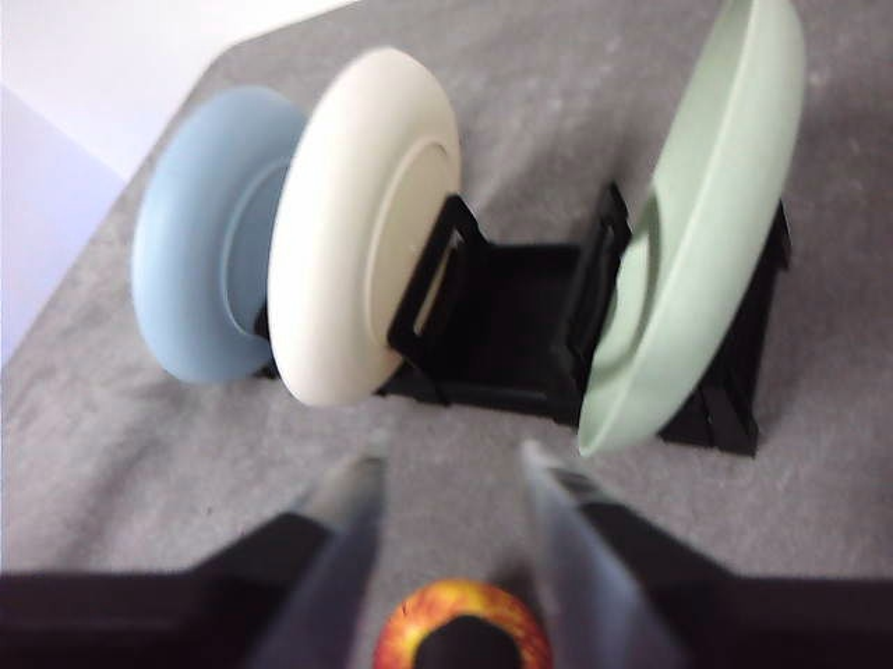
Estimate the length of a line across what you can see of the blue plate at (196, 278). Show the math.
Real size ≈ 18.5 cm
Opposite edges: (189, 382), (232, 90)
Size in pixels = √((232 - 189)² + (382 - 90)²) = 295 px
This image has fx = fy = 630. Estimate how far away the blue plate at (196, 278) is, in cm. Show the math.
Distance = focal length × real size / size in pixels = 630 × 18.5 / 295 = 39.5 cm
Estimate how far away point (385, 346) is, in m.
0.34
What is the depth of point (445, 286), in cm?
41.2
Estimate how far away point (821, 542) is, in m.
0.26
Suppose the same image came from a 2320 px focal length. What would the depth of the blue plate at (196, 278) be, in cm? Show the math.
Distance = focal length × real size / size in pixels = 2320 × 18.5 / 295 = 145.5 cm
